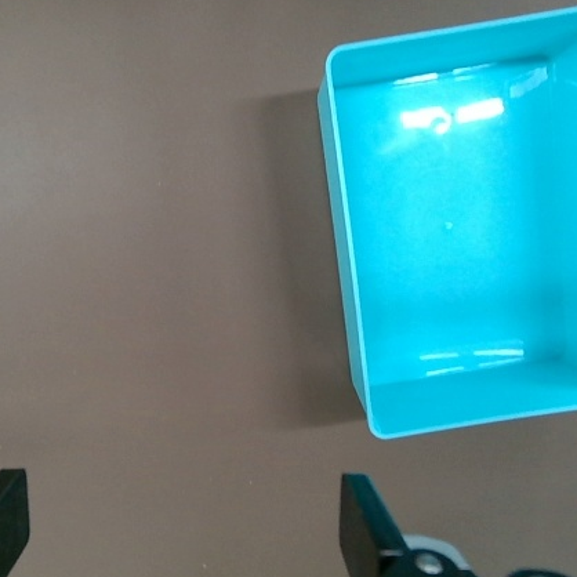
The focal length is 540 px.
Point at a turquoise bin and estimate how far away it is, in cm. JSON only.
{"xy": [486, 156], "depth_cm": 51.3}
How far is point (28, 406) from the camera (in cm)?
55.2
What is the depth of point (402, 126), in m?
0.510
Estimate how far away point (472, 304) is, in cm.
53.4
